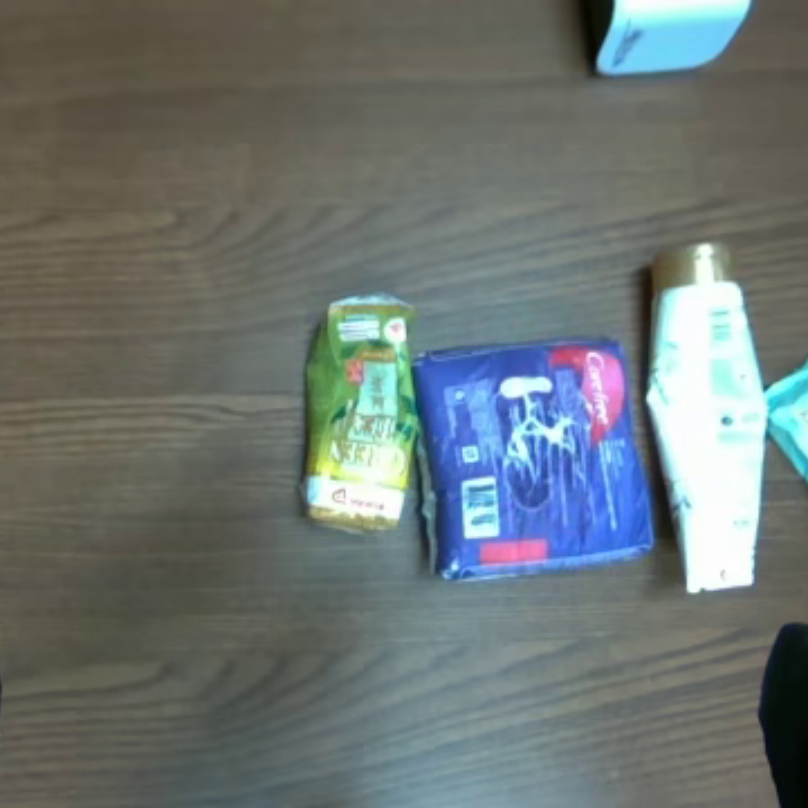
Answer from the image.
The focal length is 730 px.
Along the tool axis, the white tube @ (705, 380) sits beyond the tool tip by 13 inches.
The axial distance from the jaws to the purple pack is 11 inches.
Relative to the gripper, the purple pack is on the right.
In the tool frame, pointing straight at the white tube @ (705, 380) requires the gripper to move down.
